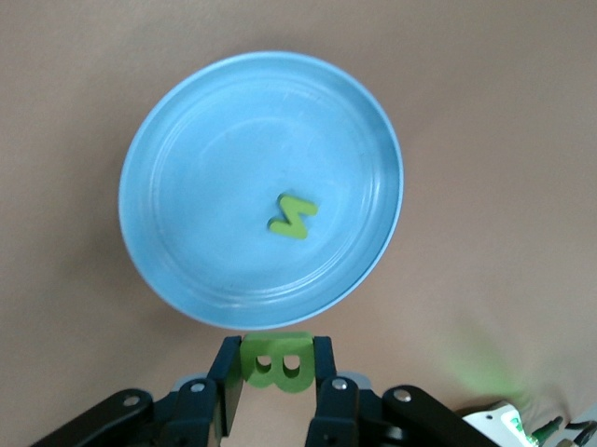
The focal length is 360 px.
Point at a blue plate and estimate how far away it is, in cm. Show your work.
Position in the image: (262, 126)
Opposite edges: (119, 190), (402, 190)
Span in the image = 402 - 119 = 283 px
True span: about 19.3 cm
Distance = focal length * true span / span in the image = 360 * 19.3 / 283 = 24.6 cm
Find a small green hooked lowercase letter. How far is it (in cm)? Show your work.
Position in the image: (293, 207)
Opposite edges: (286, 234), (300, 199)
Span in the image = sqrt((300 - 286)^2 + (234 - 199)^2) = 38 px
True span: about 2.9 cm
Distance = focal length * true span / span in the image = 360 * 2.9 / 38 = 27.5 cm
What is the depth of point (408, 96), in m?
0.274
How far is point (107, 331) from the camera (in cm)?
26.8
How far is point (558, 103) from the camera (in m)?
0.322
